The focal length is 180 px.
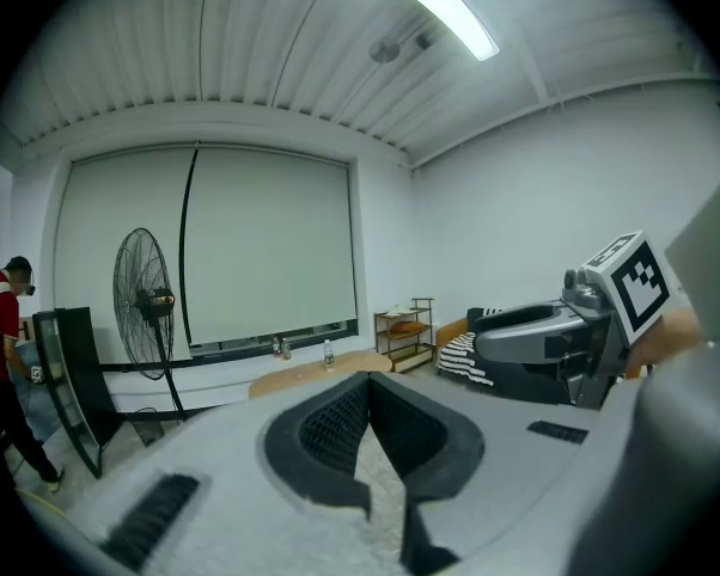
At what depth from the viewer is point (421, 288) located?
2.533m

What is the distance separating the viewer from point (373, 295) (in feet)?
6.848

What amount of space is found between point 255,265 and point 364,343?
1.422 meters

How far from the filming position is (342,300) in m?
2.124

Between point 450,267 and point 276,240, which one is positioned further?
point 450,267

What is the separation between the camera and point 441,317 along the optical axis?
241.3cm

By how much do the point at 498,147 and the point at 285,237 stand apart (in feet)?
8.772

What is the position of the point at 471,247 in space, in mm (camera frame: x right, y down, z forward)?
(1383, -498, 1982)

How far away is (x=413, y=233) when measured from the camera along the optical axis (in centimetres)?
245.4

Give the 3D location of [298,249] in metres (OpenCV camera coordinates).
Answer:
(-0.654, -0.410, 1.843)

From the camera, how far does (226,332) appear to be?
1470 mm

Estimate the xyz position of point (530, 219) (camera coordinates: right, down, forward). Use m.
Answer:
(1.781, -0.724, 1.378)

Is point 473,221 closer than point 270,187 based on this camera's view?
No

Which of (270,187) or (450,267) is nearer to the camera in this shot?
(270,187)

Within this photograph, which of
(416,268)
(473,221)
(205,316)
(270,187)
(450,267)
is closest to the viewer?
(205,316)

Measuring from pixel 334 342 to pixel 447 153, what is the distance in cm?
297.6

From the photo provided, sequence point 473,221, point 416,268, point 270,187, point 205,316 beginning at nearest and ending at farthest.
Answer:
point 205,316 < point 270,187 < point 473,221 < point 416,268

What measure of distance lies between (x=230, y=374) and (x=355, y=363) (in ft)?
3.681

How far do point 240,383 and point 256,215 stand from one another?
5.198 ft

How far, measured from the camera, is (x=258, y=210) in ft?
5.295

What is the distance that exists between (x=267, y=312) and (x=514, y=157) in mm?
3169

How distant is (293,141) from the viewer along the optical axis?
1598 mm

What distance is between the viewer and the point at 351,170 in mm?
2091
